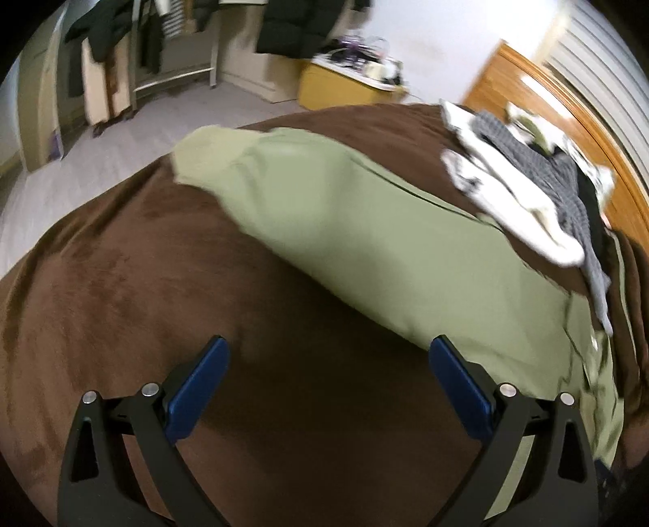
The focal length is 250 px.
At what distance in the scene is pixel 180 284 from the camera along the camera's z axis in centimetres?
13.1

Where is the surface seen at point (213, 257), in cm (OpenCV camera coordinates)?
(-7.2, -0.6, 14.7)

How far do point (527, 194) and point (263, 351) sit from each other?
1.771 ft

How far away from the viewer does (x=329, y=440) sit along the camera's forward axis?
0.112 m

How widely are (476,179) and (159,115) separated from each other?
1497 mm

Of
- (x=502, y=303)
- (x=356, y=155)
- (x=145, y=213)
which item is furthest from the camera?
(x=356, y=155)

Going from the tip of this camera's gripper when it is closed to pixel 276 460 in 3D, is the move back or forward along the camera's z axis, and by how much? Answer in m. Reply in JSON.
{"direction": "back", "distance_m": 0.032}

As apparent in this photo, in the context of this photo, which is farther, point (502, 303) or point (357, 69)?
point (357, 69)

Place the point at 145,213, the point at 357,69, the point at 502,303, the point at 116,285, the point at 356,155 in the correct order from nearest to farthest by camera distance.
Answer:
the point at 116,285 < the point at 145,213 < the point at 502,303 < the point at 356,155 < the point at 357,69

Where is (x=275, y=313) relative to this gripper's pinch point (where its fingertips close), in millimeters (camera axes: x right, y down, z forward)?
(-29, -8, 11)

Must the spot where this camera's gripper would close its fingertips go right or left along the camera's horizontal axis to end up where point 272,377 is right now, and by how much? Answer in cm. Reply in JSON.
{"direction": "left", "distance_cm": 2.8}

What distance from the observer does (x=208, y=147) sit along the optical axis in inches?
6.07

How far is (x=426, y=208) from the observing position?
0.756ft

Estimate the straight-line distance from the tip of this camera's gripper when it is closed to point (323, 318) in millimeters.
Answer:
19

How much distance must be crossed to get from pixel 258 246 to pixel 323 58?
139.2cm

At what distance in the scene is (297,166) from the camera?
0.522 feet

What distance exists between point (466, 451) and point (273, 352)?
0.161 metres

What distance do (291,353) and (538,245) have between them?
0.454 meters

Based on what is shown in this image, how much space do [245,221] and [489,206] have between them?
33.4 cm

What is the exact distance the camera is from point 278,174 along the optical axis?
0.154 meters

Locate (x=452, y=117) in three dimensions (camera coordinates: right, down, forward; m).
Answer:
(0.343, -0.407, 0.518)

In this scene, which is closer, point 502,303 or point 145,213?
point 145,213

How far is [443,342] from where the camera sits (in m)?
0.096

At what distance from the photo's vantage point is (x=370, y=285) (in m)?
0.159

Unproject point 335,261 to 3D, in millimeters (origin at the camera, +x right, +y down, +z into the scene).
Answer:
(6, -4, 155)

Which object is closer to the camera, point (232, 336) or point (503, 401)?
point (503, 401)

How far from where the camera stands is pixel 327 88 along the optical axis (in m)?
1.076
